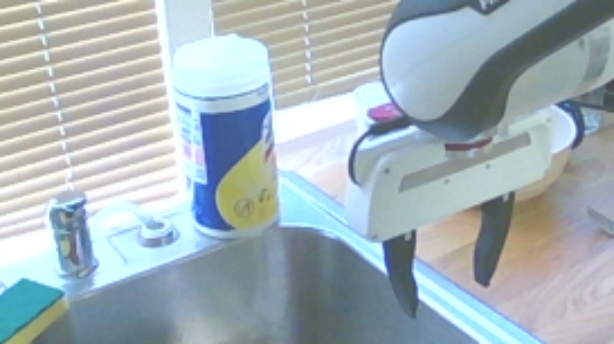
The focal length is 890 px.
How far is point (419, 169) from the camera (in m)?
0.70
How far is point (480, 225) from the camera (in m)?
0.79
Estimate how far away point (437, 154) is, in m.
0.70
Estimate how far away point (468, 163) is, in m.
0.73
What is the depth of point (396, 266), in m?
0.75
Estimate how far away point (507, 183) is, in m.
0.76
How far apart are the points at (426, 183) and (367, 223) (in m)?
0.06
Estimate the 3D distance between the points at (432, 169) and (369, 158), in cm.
6.1
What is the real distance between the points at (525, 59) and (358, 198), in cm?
23.1
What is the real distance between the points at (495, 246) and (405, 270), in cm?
10.1
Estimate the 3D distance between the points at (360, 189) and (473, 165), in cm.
10.6
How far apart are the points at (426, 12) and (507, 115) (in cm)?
8.4
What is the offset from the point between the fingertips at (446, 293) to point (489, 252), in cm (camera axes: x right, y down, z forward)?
3.8, -3.7, -0.3
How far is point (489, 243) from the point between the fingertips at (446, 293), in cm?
5.9
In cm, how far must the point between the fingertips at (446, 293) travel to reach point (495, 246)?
6.1
